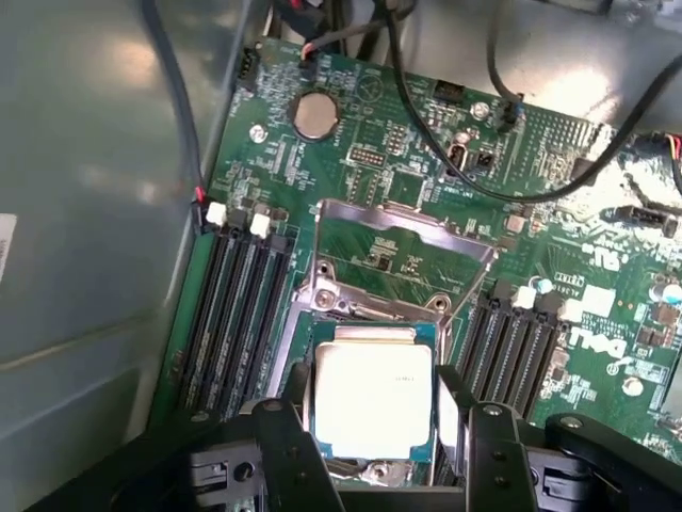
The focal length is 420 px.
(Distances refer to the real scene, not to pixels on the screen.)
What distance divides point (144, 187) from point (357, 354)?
3.85 inches

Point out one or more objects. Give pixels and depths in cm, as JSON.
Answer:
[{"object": "cpu", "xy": [373, 393], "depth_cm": 13.9}, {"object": "socket", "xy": [373, 312], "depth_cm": 18.9}, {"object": "green board", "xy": [352, 159], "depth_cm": 19.4}, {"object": "shiny round coin battery", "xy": [314, 114], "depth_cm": 19.0}]

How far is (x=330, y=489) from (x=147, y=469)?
0.037m

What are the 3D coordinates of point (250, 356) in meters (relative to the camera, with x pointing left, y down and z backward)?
(0.042, 0.045, -0.198)

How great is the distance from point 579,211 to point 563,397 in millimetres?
85

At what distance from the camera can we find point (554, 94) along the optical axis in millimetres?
198

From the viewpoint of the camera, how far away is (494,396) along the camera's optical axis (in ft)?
0.627

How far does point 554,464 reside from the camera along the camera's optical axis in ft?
0.309

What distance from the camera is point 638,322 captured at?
0.615ft

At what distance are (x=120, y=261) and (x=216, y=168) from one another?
0.228 ft

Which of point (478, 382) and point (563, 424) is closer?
point (563, 424)

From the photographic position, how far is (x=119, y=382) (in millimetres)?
177

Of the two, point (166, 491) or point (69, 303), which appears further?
point (69, 303)

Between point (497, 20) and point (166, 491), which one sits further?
point (497, 20)

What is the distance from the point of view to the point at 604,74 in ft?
0.643

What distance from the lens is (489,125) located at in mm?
188

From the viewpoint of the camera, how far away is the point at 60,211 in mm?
115

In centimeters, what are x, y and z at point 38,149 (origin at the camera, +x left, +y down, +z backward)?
(7.5, -2.7, -10.3)
